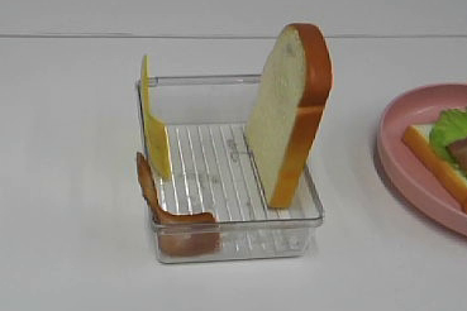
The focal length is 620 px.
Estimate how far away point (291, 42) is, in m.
0.50
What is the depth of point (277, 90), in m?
0.52
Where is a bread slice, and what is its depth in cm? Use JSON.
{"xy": [296, 77], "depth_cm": 47.9}
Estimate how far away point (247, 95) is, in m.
0.60
